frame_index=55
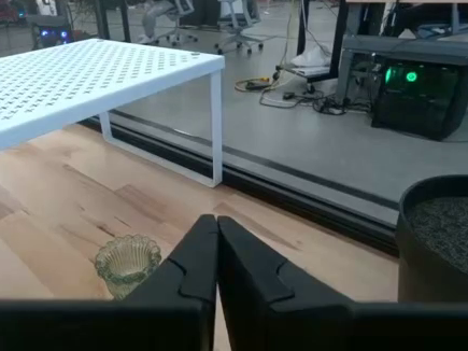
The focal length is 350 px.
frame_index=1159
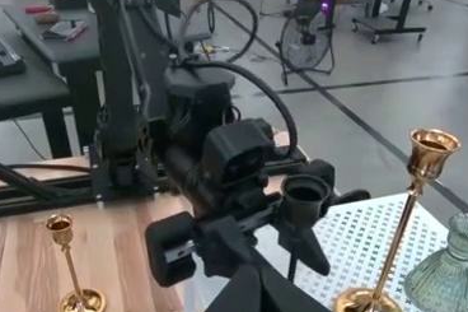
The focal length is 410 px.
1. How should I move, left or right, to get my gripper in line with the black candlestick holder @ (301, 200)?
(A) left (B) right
(B) right
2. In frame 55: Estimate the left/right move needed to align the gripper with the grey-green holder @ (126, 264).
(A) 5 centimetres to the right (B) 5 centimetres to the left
(B) 5 centimetres to the left
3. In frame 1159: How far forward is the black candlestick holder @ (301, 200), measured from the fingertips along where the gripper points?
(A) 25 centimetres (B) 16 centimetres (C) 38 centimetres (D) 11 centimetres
(A) 25 centimetres
